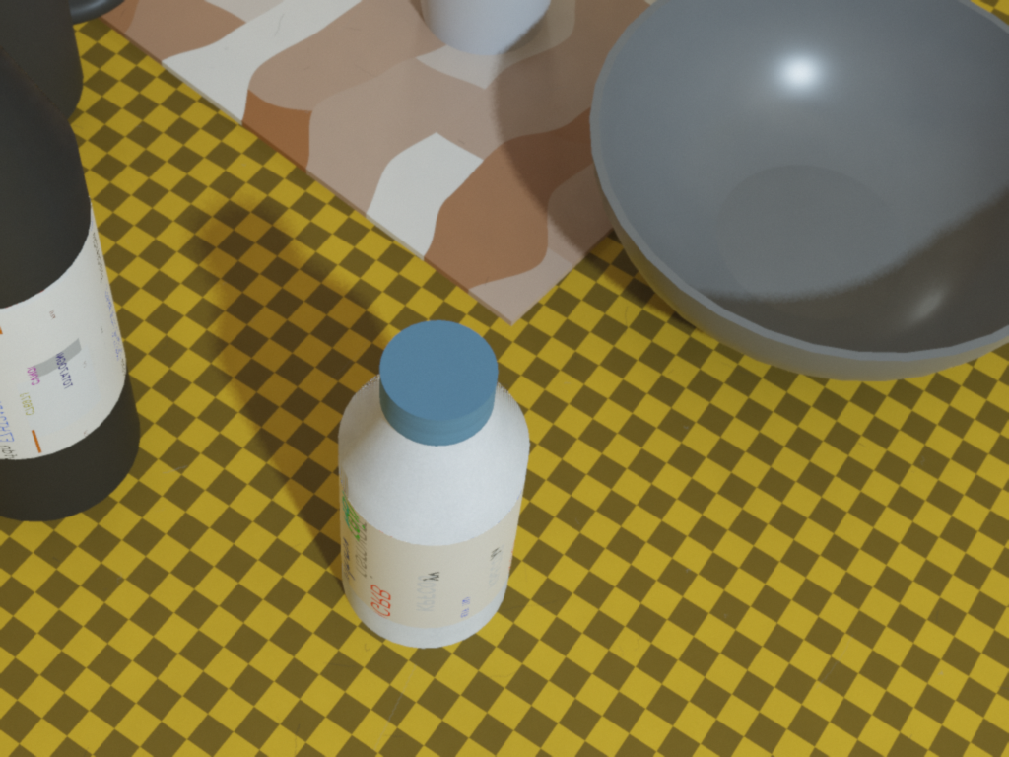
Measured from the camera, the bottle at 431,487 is 43.5cm away.
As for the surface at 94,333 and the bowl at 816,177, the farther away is the bowl at 816,177.
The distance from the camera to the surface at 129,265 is 57.7cm.
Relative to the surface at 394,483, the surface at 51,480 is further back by 6.7cm.
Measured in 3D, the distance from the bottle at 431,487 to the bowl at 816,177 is 24.2cm.
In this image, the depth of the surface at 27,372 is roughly 45.3cm.
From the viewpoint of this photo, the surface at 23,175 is 40.4cm away.
